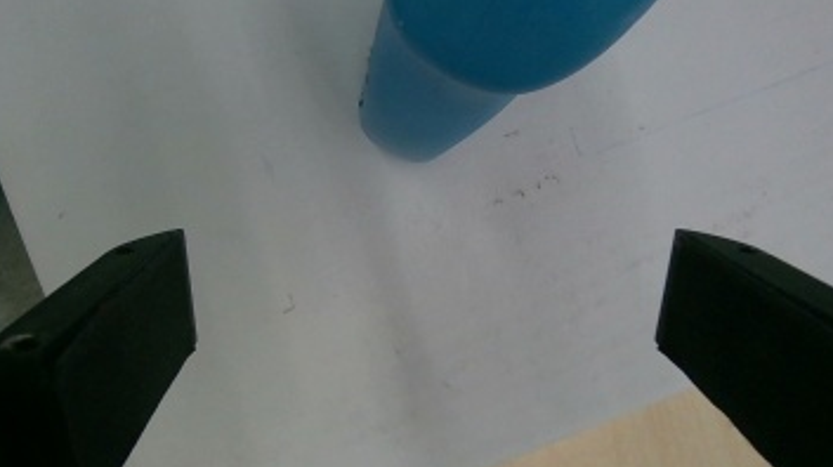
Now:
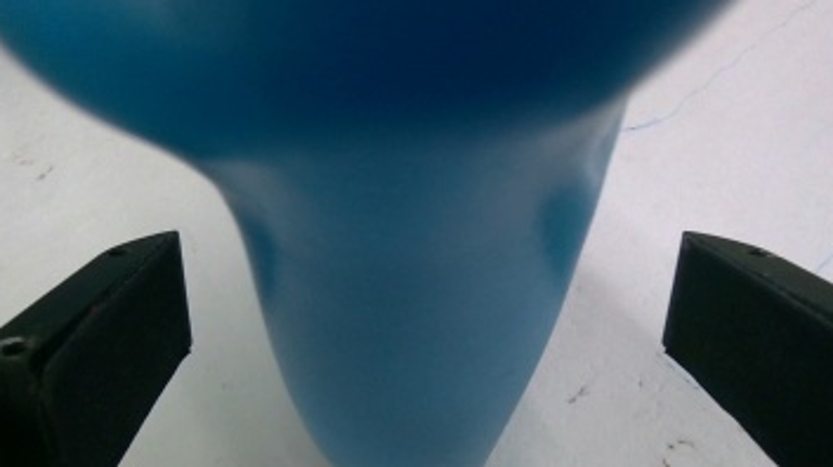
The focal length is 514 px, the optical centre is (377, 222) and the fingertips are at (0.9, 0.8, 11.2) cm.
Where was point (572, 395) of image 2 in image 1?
[508, 132]
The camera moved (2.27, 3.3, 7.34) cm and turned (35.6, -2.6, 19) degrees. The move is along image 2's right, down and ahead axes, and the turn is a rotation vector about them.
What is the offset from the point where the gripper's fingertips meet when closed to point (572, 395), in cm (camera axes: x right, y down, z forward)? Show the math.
Match in image 1: (508, 132)
Lens distortion: small
Without the rotation = (508, 132) rotated by (-35.6, 2.6, -19) degrees = (560, 415)
Disparity in y = 415 - 395 = 20 px
Pixels from centre = 415 - 222 = 193 px
Depth = (focal length * move down - pixels from centre * move ahead) / disparity = (514 * 3.3 - 193 * 7.34) / 20 = (1696.2 - 1416.62) / 20 = 279.58 / 20 = 14.0 cm
Right of the camera = (x - centre x) * depth / focal length = (572 - 377) * 14.0 / 514 = 5.3 cm
Down from the camera = (y - centre y) * depth / focal length = (395 - 222) * 14.0 / 514 = 4.7 cm
From the fingertips = (right, down, depth) - fingertips = (5.3, 4.7, 14.0) - (0.9, 0.8, 11.2) = (4.4, 3.9, 2.8) cm
Between the fingers? no
